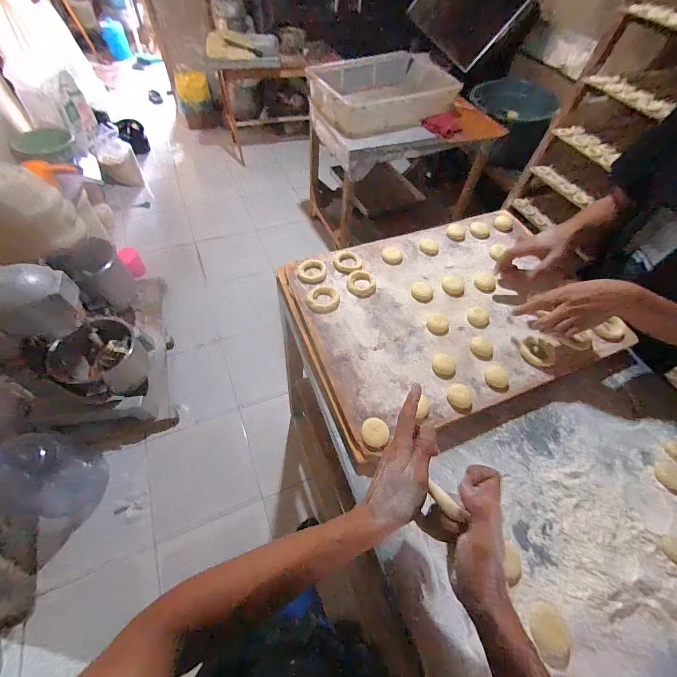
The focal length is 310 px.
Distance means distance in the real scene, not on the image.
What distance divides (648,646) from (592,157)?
1.728 meters

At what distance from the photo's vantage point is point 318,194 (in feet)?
6.785

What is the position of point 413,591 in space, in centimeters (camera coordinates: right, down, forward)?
(9.6, 32.5, 40.4)

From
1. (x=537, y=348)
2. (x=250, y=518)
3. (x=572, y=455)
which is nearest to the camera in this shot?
(x=572, y=455)

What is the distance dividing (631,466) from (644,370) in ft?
0.702

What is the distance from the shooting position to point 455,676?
36.2 centimetres

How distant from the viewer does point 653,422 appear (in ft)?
1.813

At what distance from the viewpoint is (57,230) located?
1.094 meters

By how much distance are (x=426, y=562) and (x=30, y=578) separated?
132.9cm

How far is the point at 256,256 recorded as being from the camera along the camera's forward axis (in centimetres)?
202.5

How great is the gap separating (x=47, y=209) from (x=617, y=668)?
1.677 metres

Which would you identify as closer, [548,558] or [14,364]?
[548,558]

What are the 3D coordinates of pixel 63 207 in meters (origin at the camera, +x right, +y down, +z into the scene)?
(-0.951, -0.453, 1.086)

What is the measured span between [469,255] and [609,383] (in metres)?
0.364

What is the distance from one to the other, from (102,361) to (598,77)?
7.639ft

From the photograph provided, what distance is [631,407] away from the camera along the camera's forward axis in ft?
1.832

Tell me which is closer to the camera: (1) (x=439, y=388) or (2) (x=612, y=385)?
(1) (x=439, y=388)

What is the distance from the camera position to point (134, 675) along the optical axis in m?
0.224

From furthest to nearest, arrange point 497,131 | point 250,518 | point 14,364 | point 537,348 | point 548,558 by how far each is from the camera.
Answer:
point 497,131 → point 250,518 → point 14,364 → point 537,348 → point 548,558

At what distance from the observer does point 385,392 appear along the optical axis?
1.708 feet

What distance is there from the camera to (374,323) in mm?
595

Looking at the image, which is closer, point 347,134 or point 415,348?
point 415,348

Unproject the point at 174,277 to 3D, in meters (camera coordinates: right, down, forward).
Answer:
(-1.021, -0.379, 1.949)
